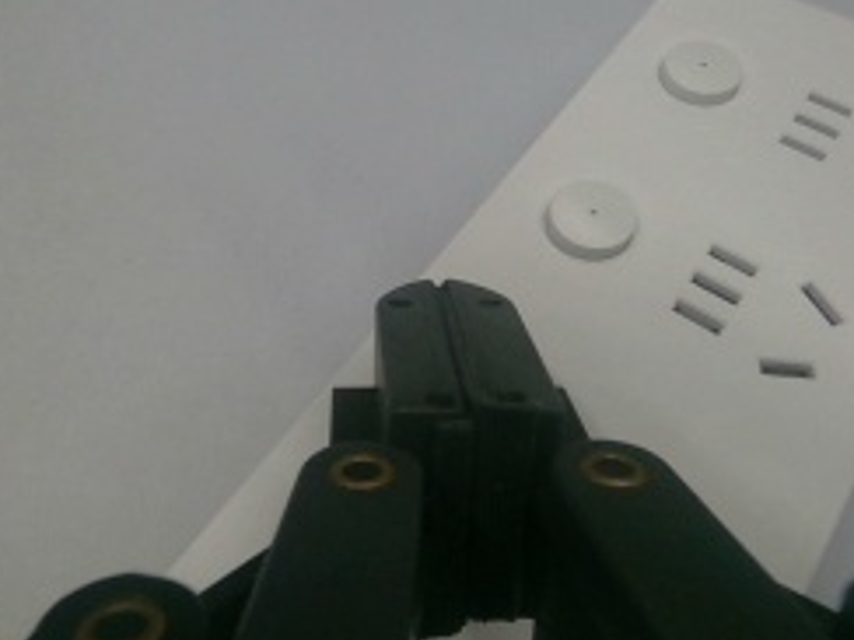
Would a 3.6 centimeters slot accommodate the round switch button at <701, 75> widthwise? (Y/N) Y
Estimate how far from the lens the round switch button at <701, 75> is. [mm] 138
